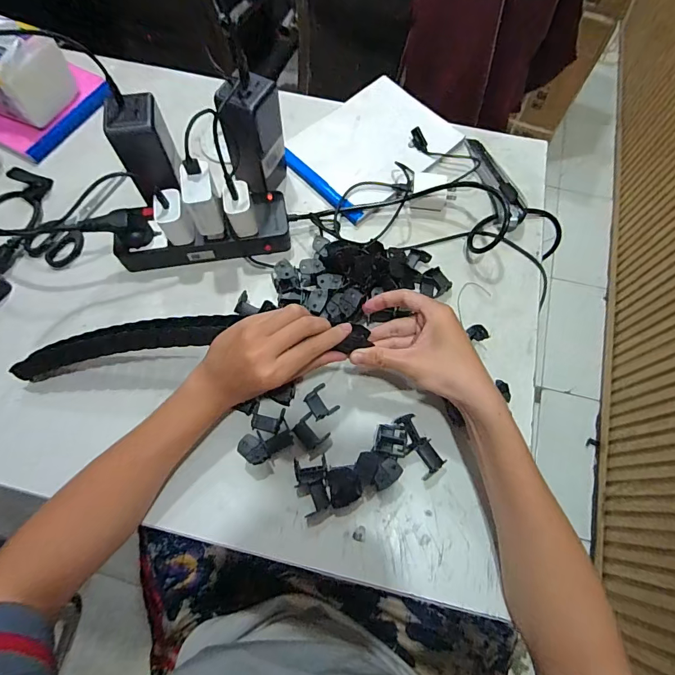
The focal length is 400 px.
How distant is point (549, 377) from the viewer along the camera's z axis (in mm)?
1358

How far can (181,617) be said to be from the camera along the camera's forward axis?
0.523m

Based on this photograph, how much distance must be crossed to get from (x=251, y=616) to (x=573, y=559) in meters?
0.431

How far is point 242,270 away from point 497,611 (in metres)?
0.446

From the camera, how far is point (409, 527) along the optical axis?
39.4 cm

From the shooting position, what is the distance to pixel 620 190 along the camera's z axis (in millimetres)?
1631

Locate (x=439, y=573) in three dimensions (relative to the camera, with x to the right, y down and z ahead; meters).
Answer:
(0.096, 0.224, 0.380)

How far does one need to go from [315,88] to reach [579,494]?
134.2 cm

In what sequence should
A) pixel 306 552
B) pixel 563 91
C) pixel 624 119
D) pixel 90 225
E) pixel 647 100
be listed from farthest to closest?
pixel 624 119 > pixel 647 100 > pixel 563 91 > pixel 90 225 > pixel 306 552

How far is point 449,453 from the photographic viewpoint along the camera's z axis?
41.9 centimetres

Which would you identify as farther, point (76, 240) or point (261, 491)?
point (76, 240)

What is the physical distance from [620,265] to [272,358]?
1.594 meters

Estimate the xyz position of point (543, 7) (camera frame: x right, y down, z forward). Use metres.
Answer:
(0.318, -0.511, 0.620)

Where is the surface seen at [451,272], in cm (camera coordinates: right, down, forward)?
(14.3, -8.1, 50.2)

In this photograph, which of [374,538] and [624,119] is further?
[624,119]

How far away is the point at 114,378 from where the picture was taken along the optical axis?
441mm

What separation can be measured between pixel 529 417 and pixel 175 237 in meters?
0.445

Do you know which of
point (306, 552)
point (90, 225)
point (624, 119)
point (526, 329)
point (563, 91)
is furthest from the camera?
point (624, 119)

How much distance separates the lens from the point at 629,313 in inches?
52.00

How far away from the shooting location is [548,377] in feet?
4.463

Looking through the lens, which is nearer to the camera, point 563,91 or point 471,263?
point 471,263

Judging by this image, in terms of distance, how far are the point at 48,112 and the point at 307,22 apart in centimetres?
56.3

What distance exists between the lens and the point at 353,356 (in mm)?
381
